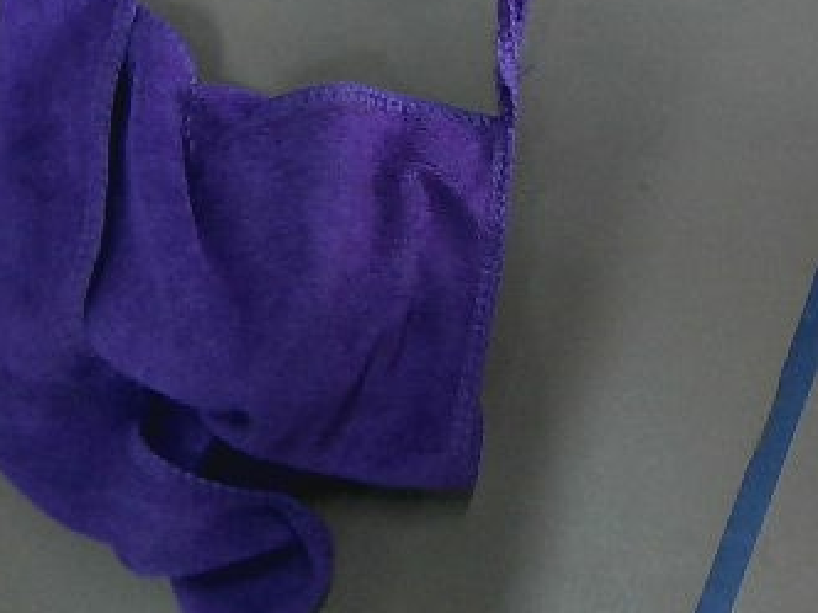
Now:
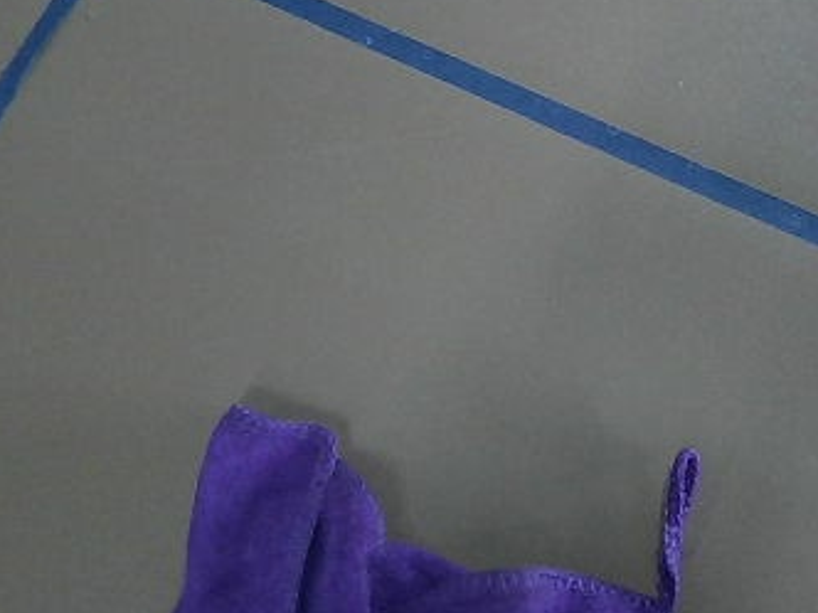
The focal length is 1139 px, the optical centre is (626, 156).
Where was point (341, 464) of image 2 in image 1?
[142, 9]
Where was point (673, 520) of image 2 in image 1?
[506, 35]
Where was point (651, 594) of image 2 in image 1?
[492, 113]
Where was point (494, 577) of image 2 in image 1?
[305, 94]
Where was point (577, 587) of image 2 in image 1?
[410, 109]
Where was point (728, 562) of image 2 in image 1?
[568, 73]
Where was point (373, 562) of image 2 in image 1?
[182, 98]
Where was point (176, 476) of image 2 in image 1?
out of view
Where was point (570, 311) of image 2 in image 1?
out of view
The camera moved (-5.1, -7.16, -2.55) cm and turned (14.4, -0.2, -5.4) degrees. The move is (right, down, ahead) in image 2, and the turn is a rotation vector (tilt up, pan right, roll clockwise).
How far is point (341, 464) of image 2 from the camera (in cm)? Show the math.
Same point in image 1: (142, 9)
Lens distortion: small
With the camera's turn undone = (142, 9) rotated by (-14.4, 0.2, 5.4) degrees = (152, 252)
Disparity in y = 252 - 464 = -212 px
Pixels from centre = 252 - 156 = 96 px
Depth = (focal length * move down - pixels from centre * move ahead) / disparity = (1139 * (-7.16) - 96 * (-2.55)) / (-212) = (-8155.24 - (-244.8)) / (-212) = -7910.44 / (-212) = 37.3 cm
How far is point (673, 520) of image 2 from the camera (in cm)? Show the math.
Same point in image 1: (506, 35)
Lens distortion: small
With the camera's turn undone = (506, 35) rotated by (-14.4, 0.2, 5.4) degrees = (508, 312)
Disparity in y = 312 - 520 = -208 px
Pixels from centre = 312 - 156 = 156 px
Depth = (focal length * move down - pixels from centre * move ahead) / disparity = (1139 * (-7.16) - 156 * (-2.55)) / (-208) = (-8155.24 - (-397.8)) / (-208) = -7757.44 / (-208) = 37.3 cm
